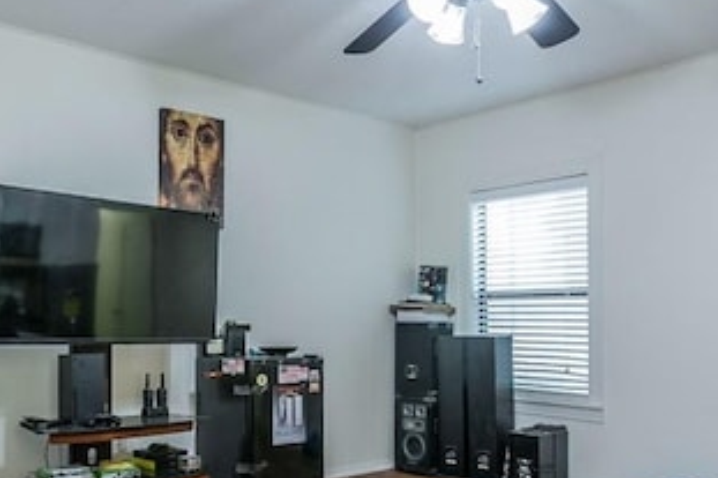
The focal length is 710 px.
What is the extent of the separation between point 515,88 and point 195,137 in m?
2.11

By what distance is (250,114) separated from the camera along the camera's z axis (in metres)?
4.64

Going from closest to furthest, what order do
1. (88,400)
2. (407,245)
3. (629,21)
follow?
1. (88,400)
2. (629,21)
3. (407,245)

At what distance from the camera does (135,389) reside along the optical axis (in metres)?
3.76

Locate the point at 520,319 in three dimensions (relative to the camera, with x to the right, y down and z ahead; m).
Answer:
(1.10, 0.58, 5.16)

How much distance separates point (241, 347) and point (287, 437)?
59 cm

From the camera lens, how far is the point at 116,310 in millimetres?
3253

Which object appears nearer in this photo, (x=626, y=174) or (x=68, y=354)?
(x=68, y=354)

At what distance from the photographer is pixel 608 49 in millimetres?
4298

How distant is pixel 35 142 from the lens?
11.7 ft

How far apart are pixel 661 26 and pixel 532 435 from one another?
7.93ft

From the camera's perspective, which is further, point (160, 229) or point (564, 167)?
point (564, 167)

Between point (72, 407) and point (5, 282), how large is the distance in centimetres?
65

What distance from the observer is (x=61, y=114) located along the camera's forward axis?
3695 millimetres

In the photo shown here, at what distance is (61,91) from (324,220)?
1.99 meters

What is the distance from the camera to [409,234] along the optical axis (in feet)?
18.8

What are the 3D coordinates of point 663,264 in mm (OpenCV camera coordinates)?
(1753, 174, 4489)

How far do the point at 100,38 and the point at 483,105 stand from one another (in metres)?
2.68

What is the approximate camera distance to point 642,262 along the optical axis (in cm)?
457

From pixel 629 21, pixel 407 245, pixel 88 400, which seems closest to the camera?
pixel 88 400

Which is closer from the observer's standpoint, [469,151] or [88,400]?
[88,400]

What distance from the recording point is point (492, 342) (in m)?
4.91

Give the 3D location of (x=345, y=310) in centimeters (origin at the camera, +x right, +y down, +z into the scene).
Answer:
(-11, 52, 509)
